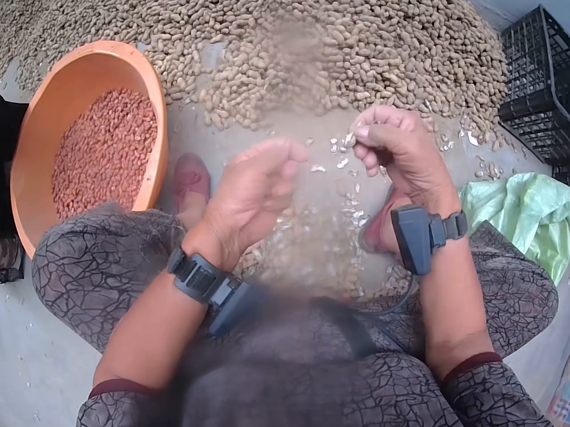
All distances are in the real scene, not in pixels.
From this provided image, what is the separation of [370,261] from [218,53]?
652mm

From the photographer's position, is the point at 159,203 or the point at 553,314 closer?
the point at 553,314

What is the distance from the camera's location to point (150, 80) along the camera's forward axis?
409 millimetres

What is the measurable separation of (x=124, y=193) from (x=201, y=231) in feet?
1.449

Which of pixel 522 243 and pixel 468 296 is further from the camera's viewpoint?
pixel 522 243

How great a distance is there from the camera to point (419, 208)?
244 millimetres

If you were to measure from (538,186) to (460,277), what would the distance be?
420 mm

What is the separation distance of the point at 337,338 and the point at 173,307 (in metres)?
0.182

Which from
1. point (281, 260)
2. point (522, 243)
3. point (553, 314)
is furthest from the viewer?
point (281, 260)

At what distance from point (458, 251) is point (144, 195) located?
0.456 m

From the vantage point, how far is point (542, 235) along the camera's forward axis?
466mm

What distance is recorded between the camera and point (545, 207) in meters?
0.385

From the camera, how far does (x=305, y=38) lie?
1.819ft

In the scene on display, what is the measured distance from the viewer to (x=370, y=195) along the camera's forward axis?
24.52 inches

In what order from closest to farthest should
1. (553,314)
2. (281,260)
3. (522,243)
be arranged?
(553,314)
(522,243)
(281,260)

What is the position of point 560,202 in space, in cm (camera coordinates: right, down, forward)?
(61.2, -3.7, 37.2)

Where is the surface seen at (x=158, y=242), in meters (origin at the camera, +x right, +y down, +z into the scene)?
(-0.168, 0.036, 0.331)

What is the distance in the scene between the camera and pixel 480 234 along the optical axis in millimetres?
439

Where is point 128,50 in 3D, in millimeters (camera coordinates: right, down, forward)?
(-321, -328, 406)

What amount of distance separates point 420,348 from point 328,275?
11.58 inches

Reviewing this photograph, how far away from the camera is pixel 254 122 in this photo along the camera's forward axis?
0.607 meters

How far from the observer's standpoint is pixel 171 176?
23.13 inches
